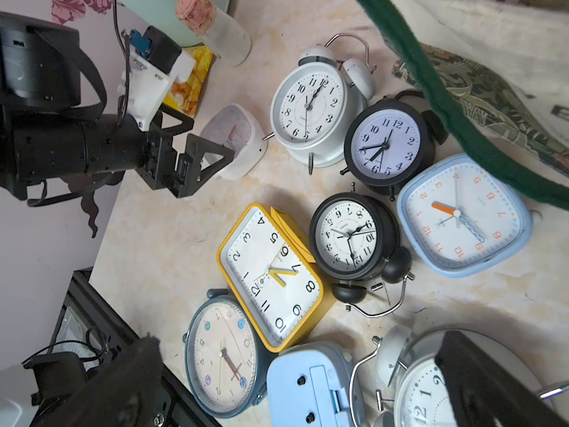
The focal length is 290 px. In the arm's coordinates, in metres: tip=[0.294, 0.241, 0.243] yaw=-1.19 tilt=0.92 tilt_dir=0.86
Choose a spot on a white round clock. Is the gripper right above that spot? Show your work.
White round clock: at (321, 98)
Spot straight below the gripper: (425, 312)
Offset right in the picture ≈ -0.081 m
Offset up in the picture ≈ 0.219 m
Picture right, in the arm's axes = (cos(yaw), sin(yaw)) = (cos(-1.19), sin(-1.19)) = (0.372, -0.928)
Picture up, in the arm's axes = (-sin(yaw), cos(yaw)) = (0.928, 0.372)
Move = offset right × picture right + offset up × picture up = -0.081 × (0.372, -0.928) + 0.219 × (0.928, 0.372) = (0.173, 0.157) m
New position = tip + move = (0.294, 0.241) + (0.173, 0.157) = (0.467, 0.398) m
Distance to move = √(0.173² + 0.157²) = 0.234 m
Lined up (within 0.02 m)? 0.234 ≥ 0.02, so no
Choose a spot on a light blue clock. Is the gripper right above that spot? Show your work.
Light blue clock: at (464, 218)
Spot straight below the gripper: (425, 312)
Offset right in the picture ≈ 0.047 m
Offset up in the picture ≈ 0.075 m
Picture right, in the arm's axes = (cos(yaw), sin(yaw)) = (cos(-1.19), sin(-1.19)) = (0.372, -0.928)
Picture up, in the arm's axes = (-sin(yaw), cos(yaw)) = (0.928, 0.372)
Move = offset right × picture right + offset up × picture up = 0.047 × (0.372, -0.928) + 0.075 × (0.928, 0.372) = (0.087, -0.016) m
New position = tip + move = (0.294, 0.241) + (0.087, -0.016) = (0.381, 0.225) m
Distance to move = √(0.087² + (-0.016)²) = 0.088 m
Lined up (within 0.02 m)? 0.088 ≥ 0.02, so no
